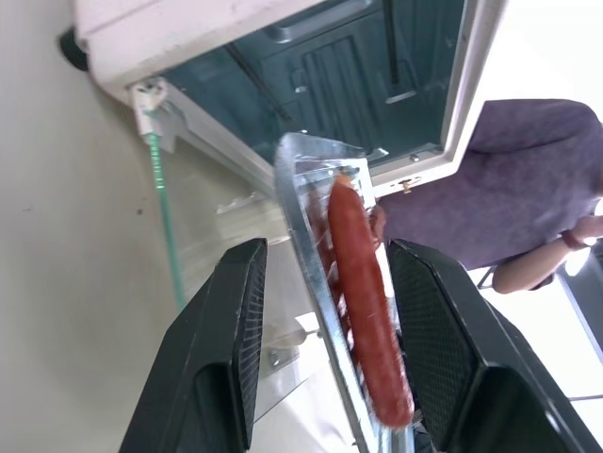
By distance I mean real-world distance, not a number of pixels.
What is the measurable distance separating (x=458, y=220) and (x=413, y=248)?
0.88 metres

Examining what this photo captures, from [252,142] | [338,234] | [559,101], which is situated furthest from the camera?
[559,101]

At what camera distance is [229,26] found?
143 mm

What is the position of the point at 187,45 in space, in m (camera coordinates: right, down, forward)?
(-0.046, -0.074, 0.150)

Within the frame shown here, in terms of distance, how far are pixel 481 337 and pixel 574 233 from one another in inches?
41.69

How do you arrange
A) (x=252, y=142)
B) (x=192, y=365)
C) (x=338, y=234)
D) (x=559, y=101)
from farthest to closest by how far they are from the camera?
(x=559, y=101) > (x=252, y=142) > (x=338, y=234) > (x=192, y=365)

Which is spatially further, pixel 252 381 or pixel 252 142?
pixel 252 142

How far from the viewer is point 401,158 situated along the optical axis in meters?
0.38

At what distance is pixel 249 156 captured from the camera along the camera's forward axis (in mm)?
292

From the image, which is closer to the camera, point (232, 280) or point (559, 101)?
point (232, 280)

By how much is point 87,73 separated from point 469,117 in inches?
10.86

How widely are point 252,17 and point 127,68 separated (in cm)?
5.9

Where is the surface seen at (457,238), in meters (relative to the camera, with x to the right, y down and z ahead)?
(0.380, 0.025, 0.904)

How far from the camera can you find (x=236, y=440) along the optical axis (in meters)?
0.07

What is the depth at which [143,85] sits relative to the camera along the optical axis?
0.17 m

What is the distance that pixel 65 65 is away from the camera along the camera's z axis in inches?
6.13

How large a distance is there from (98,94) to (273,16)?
0.287ft

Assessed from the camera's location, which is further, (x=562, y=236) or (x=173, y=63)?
(x=562, y=236)

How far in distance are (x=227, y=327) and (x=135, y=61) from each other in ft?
0.45

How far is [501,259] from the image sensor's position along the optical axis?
3.074 ft

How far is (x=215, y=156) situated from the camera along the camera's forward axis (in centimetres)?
24.6

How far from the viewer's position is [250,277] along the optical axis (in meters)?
0.08

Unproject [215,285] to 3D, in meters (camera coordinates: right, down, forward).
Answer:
(-0.017, 0.011, 0.074)
